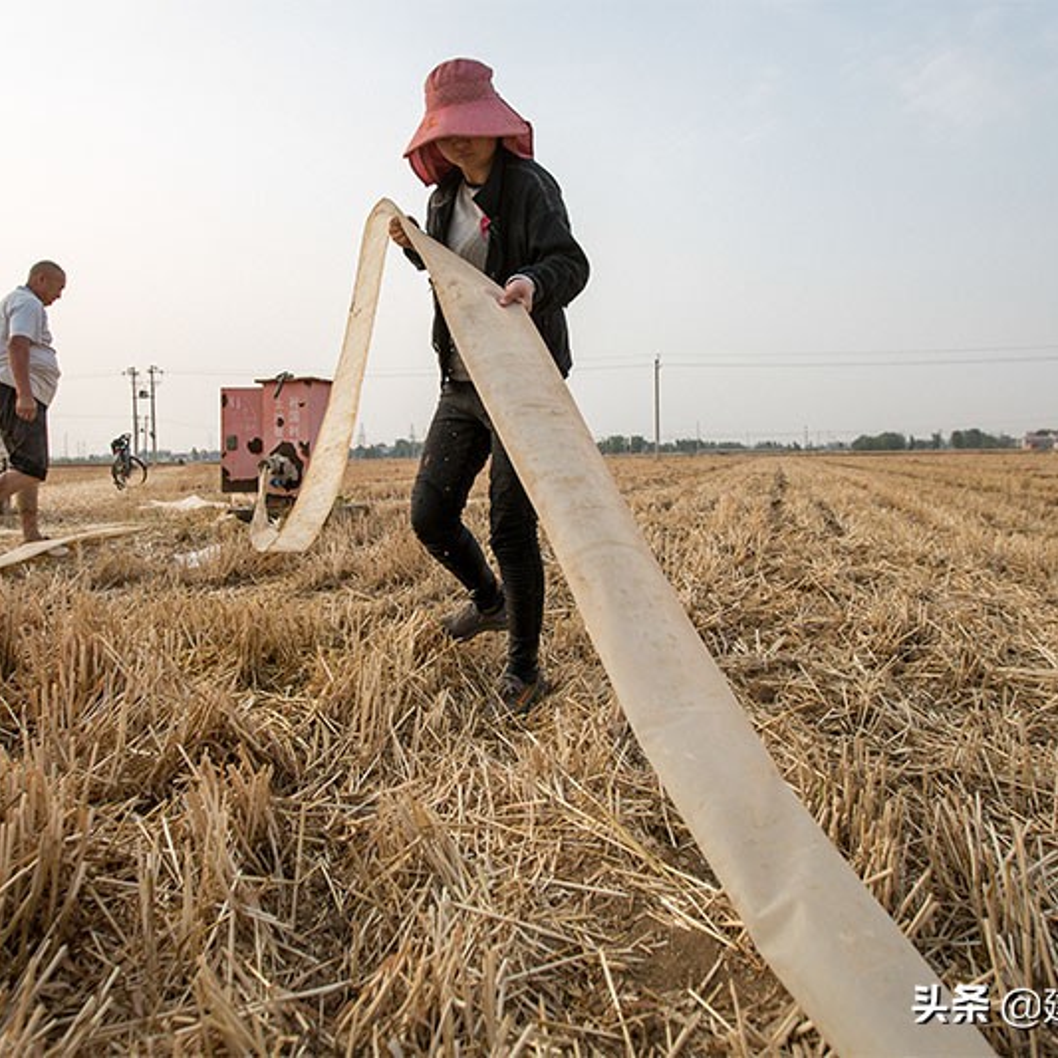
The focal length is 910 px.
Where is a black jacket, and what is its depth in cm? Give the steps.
Pixel: (517, 247)
Opposite edges: (499, 147), (560, 374)
Apparent size = sqrt((560 - 499)^2 + (374 - 147)^2) = 235 px
Real size: about 58.9 cm
Depth = focal length * real size / apparent size = 910 * 58.9 / 235 = 228.1 cm
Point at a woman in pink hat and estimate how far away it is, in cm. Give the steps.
Pixel: (461, 429)
Opposite edges: (485, 66), (515, 709)
Apparent size = sqrt((515 - 485)^2 + (709 - 66)^2) = 644 px
Real size: about 167.5 cm
Depth = focal length * real size / apparent size = 910 * 167.5 / 644 = 236.7 cm
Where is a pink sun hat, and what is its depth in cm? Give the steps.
Pixel: (463, 118)
Opposite edges: (405, 157), (497, 92)
Apparent size = sqrt((497 - 405)^2 + (157 - 92)^2) = 113 px
Real size: about 28.2 cm
Depth = focal length * real size / apparent size = 910 * 28.2 / 113 = 227.1 cm
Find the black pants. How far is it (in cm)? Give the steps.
Pixel: (505, 517)
Opposite edges: (445, 386), (532, 671)
Apparent size = sqrt((532 - 445)^2 + (671 - 386)^2) = 298 px
Real size: about 82.6 cm
Depth = focal length * real size / apparent size = 910 * 82.6 / 298 = 252.2 cm
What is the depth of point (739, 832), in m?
1.320
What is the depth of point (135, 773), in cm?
180.1
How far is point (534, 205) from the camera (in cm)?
226.2
